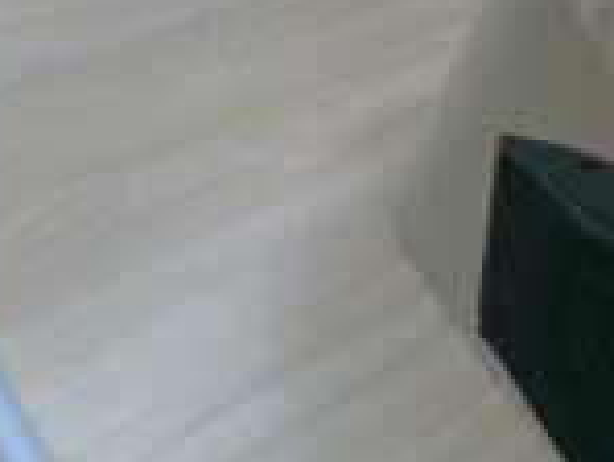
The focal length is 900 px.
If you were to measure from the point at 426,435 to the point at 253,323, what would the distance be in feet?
0.163

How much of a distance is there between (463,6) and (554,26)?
14.1 centimetres

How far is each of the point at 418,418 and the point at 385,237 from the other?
1.98 inches

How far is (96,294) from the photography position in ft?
0.749

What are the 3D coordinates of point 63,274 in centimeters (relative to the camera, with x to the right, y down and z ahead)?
(-6.3, 1.1, 22.8)

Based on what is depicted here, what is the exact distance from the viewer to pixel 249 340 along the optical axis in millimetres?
232

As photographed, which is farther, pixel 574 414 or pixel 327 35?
pixel 327 35

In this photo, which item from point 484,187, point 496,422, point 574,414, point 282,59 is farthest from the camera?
point 282,59

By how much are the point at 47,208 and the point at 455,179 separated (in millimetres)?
106

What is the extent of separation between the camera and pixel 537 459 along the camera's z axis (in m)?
0.236

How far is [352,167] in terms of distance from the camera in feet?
0.869

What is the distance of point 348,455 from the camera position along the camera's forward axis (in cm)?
22.5

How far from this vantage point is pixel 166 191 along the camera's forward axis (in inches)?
9.72

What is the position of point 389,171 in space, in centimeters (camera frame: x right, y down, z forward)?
(2.3, -1.8, 26.7)

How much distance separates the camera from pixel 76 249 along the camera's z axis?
0.232m

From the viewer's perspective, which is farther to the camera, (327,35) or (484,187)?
(327,35)

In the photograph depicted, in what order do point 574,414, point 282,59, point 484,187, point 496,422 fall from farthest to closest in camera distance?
point 282,59 → point 496,422 → point 484,187 → point 574,414

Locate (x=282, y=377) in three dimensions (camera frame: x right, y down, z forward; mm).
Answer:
(-7, 36, 230)

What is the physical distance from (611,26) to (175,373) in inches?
5.09

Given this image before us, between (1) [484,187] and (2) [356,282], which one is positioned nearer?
(1) [484,187]

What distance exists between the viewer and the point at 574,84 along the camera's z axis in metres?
0.174

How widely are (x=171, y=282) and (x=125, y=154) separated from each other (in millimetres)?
41

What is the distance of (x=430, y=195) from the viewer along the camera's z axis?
0.234 m
